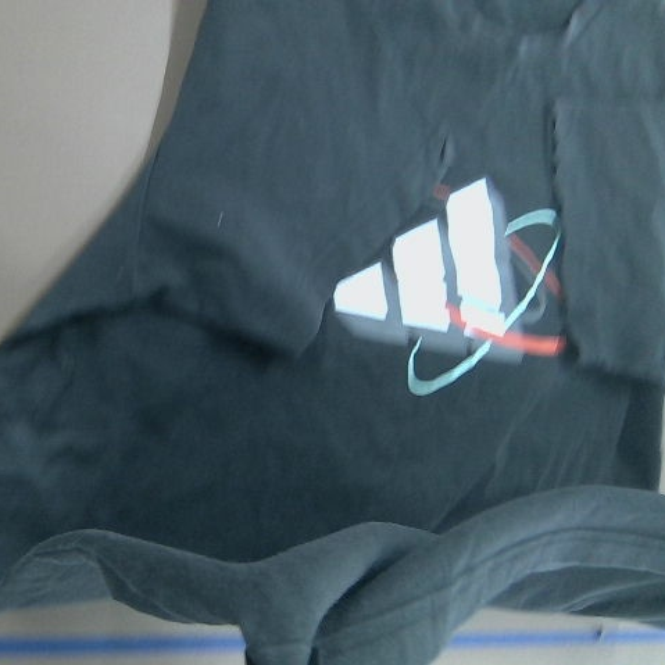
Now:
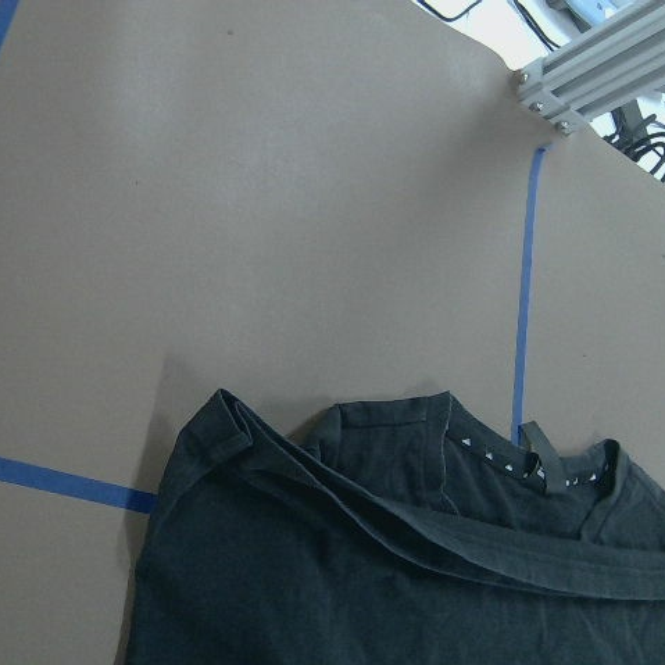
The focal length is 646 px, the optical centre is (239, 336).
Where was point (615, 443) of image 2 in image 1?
out of view
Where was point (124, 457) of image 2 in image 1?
out of view
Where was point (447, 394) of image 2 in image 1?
out of view
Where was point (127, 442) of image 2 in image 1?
out of view
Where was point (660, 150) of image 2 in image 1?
out of view
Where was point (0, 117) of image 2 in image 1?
out of view
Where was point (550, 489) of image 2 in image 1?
out of view
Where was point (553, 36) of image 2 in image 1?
out of view
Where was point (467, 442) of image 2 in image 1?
out of view
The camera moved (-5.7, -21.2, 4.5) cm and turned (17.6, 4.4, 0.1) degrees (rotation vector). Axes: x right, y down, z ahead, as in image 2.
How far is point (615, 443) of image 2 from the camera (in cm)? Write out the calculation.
Match in image 1: out of view, so can't triangulate
Estimated depth: about 49.4 cm
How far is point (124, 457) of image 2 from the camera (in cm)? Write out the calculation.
Match in image 1: out of view, so can't triangulate
Estimated depth: about 31.9 cm
